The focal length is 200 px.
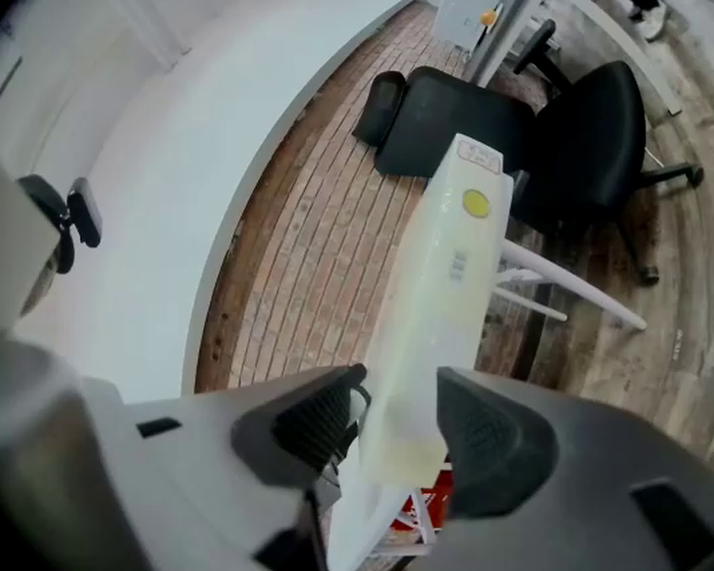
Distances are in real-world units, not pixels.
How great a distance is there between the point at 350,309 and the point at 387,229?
347 mm

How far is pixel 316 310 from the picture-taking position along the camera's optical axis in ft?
2.584

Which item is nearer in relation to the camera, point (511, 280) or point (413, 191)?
point (511, 280)

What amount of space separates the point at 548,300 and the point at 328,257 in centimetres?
103.5

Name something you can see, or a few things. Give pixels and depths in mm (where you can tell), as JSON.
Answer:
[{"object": "black office chair", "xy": [490, 129], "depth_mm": 534}, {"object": "folder", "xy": [453, 262]}]

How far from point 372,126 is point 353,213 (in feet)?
1.265

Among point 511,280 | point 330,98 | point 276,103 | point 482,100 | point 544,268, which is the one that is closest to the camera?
point 544,268

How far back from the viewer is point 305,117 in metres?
0.806

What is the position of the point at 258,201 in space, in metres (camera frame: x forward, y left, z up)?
(0.806, 0.433, 0.355)

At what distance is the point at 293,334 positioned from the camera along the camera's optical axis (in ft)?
2.596

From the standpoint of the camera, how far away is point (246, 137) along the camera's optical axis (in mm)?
673

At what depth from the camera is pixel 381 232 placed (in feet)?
2.558

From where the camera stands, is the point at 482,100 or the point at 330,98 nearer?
the point at 482,100

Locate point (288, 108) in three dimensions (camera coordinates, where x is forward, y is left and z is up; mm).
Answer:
(678, 321, 739)

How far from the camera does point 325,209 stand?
793 mm

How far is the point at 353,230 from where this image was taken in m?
0.786

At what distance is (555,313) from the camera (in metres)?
0.611

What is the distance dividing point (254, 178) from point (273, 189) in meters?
0.094
